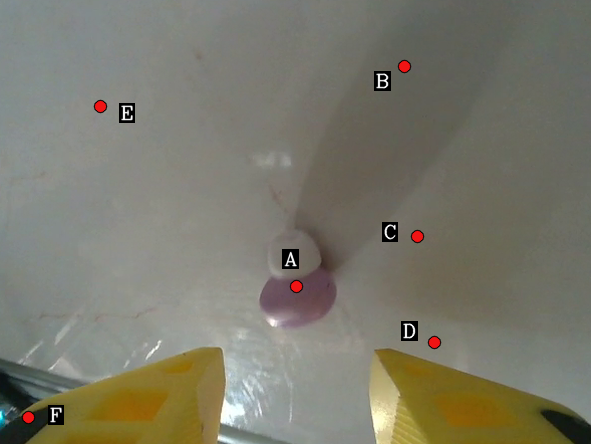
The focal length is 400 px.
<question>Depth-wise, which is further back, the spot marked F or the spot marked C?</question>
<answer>the spot marked C</answer>
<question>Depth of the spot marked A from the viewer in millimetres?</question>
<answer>96 mm</answer>
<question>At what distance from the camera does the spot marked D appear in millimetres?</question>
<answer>104 mm</answer>
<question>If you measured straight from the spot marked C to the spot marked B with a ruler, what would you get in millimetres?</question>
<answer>36 mm</answer>
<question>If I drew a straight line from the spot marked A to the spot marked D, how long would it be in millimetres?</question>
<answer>41 mm</answer>
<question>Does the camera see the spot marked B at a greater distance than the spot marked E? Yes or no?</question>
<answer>no</answer>
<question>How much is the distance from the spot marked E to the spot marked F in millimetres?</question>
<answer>68 mm</answer>
